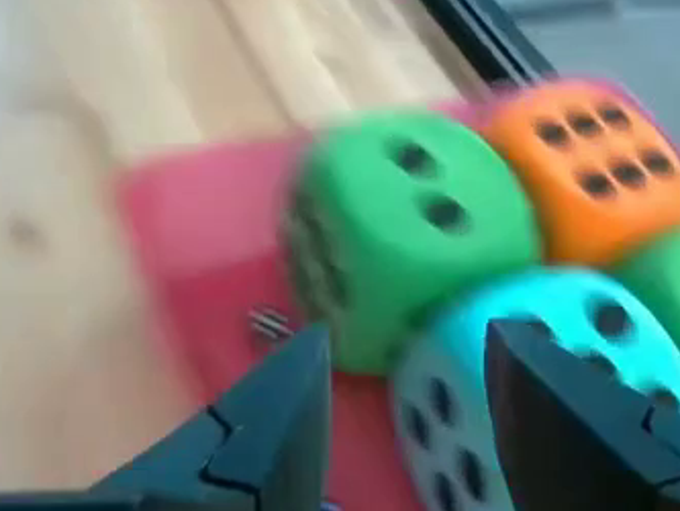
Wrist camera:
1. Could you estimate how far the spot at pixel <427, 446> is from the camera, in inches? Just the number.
9.5
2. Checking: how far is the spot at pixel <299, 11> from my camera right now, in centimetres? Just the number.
42.3
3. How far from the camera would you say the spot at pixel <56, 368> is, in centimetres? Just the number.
26.0
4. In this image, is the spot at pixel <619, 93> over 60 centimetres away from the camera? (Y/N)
N
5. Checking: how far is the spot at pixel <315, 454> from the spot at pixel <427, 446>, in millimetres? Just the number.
163
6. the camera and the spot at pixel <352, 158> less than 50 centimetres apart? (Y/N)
Y
